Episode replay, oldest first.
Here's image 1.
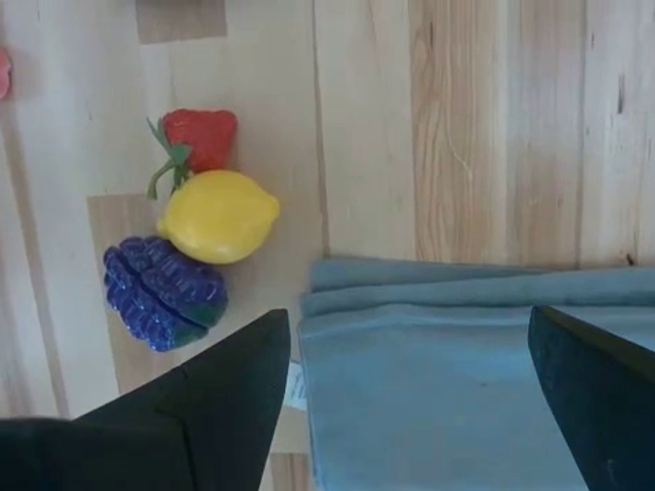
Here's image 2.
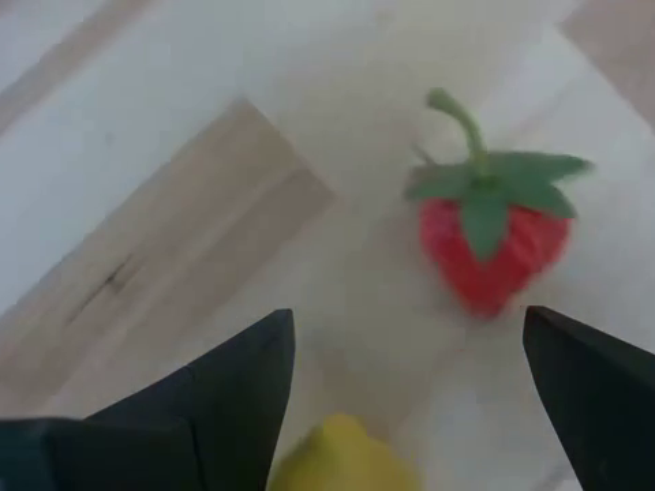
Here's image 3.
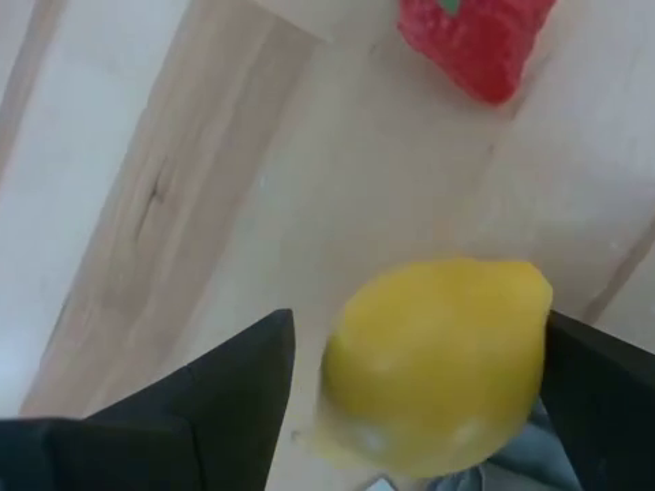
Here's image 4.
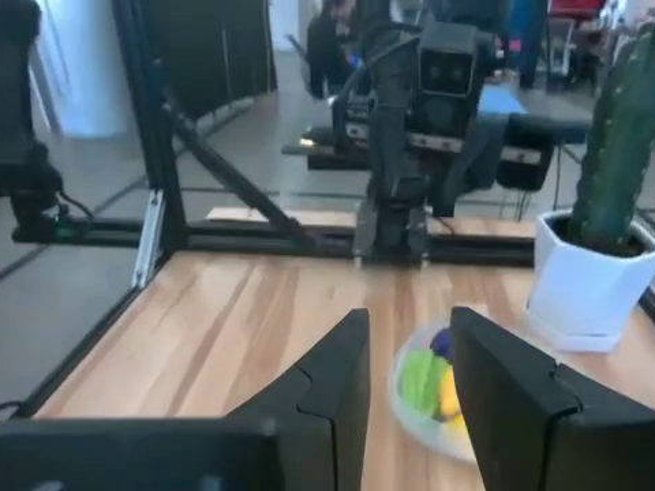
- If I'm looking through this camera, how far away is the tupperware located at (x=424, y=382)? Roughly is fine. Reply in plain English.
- I'd estimate 431 mm.
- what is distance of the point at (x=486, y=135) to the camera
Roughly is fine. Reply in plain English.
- The depth is 337 mm.
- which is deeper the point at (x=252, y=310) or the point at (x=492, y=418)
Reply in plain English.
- That's the point at (x=252, y=310).
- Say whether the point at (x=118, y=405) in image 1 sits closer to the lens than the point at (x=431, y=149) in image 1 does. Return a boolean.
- true
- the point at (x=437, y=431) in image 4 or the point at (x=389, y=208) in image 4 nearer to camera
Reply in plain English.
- It's the point at (x=437, y=431) in image 4.
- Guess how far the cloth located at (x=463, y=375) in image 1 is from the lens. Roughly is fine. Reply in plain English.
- Roughly 212 mm from the viewpoint.
